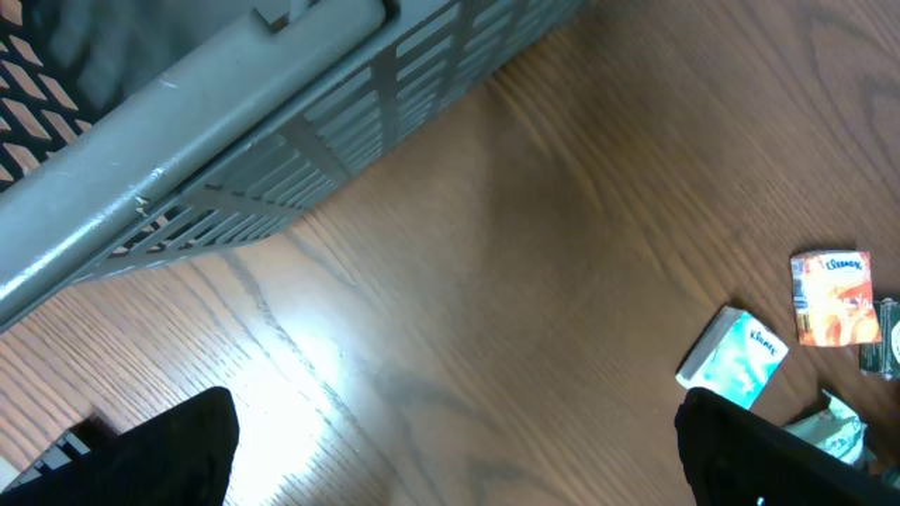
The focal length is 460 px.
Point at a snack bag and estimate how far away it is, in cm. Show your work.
Location: (833, 273)
Edges: (831, 251), (840, 345)
Size in the image = √((840 - 831)² + (345 - 251)²) = 94 px
Actual size ≈ 7.4 cm
Distance from the camera = focal length × actual size / size in the image = 460 × 7.4 / 94 = 36.2 cm
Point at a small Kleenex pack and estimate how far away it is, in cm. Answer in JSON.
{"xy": [738, 352], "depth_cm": 34.7}
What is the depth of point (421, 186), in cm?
35.8
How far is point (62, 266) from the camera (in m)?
0.081
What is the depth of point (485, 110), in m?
0.363
